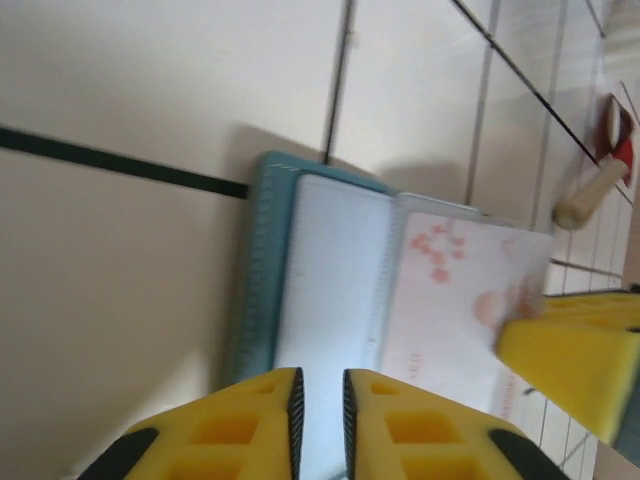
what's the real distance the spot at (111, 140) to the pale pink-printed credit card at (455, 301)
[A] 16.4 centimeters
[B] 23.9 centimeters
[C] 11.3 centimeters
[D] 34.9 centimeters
[C]

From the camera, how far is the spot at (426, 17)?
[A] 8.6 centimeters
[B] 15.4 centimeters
[B]

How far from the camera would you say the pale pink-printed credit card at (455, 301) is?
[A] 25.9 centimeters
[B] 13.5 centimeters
[B]

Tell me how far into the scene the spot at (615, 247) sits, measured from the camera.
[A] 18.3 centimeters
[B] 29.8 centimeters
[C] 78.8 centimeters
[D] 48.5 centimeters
[D]

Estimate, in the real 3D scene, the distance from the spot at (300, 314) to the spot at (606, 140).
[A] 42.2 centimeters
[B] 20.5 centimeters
[A]

